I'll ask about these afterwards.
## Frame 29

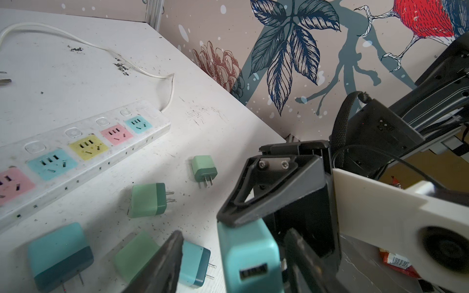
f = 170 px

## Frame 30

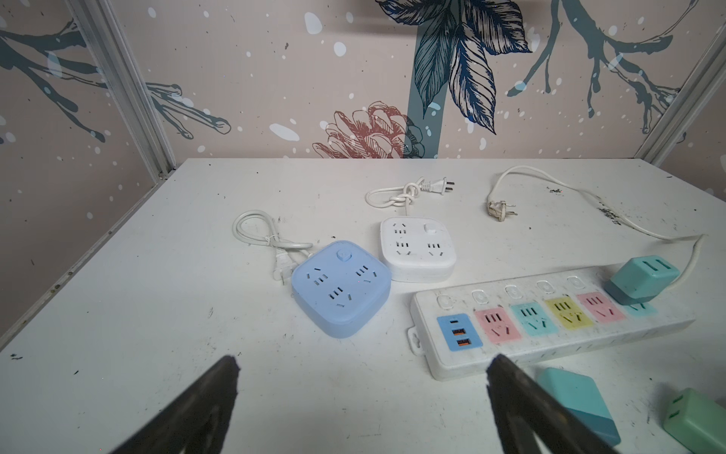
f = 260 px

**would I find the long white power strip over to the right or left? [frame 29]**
left

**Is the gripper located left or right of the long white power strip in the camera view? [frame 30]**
left

